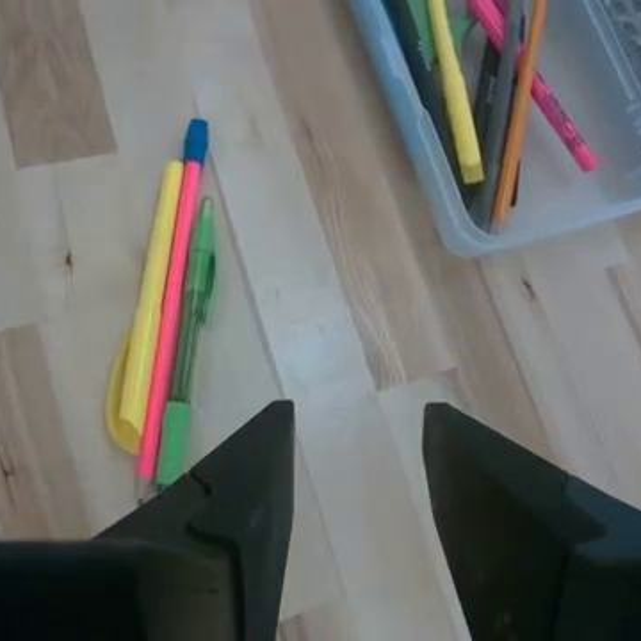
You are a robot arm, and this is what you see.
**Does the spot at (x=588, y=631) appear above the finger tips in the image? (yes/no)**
No.

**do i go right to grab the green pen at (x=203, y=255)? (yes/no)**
no

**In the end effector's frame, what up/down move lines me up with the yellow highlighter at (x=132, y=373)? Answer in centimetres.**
Go 5 cm down.

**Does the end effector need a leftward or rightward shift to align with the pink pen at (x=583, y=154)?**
Pretty sure it's right.

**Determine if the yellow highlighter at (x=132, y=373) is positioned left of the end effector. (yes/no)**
yes

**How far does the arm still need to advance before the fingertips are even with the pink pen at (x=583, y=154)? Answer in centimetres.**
24 cm in the pointing direction.

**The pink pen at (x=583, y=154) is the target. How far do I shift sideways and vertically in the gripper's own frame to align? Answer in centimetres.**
Go 14 cm right and 3 cm up.

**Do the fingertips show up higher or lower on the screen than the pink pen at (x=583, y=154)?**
The fingertips are lower in the image.

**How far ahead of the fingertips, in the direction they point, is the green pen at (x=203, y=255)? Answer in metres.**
That'd be 0.17 m.

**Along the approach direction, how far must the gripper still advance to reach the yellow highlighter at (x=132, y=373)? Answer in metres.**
0.13 m ahead.

